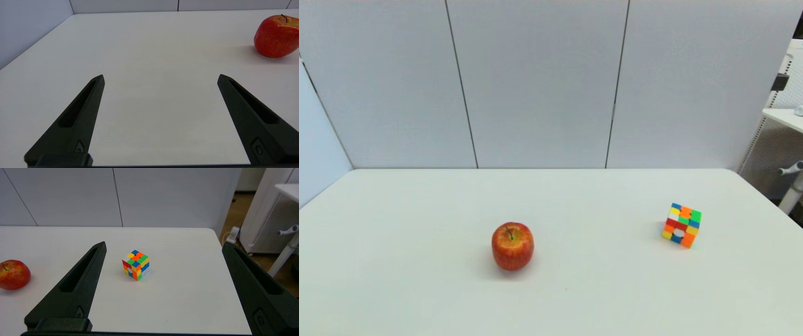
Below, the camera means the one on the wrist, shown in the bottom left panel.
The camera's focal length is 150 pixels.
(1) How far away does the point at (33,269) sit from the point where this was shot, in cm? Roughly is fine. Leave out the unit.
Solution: 48
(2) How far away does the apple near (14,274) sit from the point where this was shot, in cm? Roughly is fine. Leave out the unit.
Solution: 39
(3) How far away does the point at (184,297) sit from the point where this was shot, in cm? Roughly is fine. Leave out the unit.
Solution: 38
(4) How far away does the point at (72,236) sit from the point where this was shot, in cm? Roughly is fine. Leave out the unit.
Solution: 60
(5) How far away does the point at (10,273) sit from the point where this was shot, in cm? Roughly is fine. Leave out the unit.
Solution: 38
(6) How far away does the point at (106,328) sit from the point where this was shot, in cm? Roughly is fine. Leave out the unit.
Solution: 33
